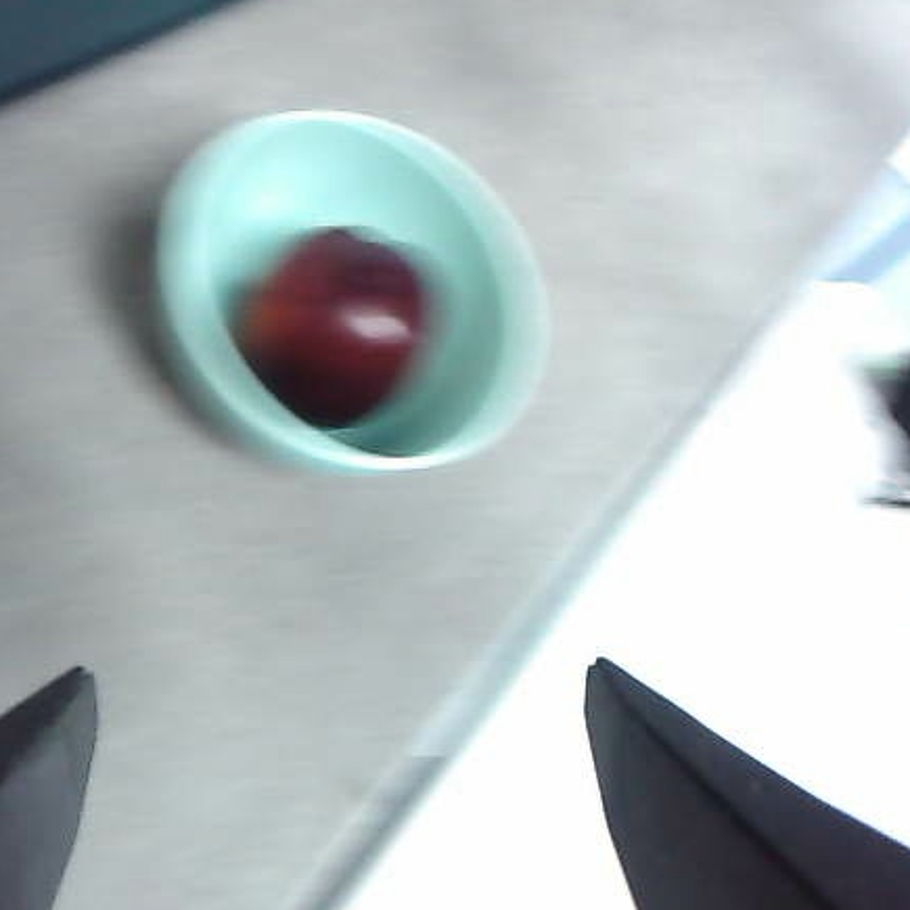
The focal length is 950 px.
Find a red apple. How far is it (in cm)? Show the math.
Position in the image: (331, 329)
Edges: (276, 394), (400, 255)
Span in the image = √((400 - 276)² + (394 - 255)²) = 186 px
Real span ≈ 5.8 cm
Distance = focal length × real span / span in the image = 950 × 5.8 / 186 = 29.6 cm
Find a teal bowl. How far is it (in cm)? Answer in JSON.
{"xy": [283, 176], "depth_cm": 31.6}
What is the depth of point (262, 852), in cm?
27.7
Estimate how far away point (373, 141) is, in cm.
31.2
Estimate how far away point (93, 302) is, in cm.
30.8
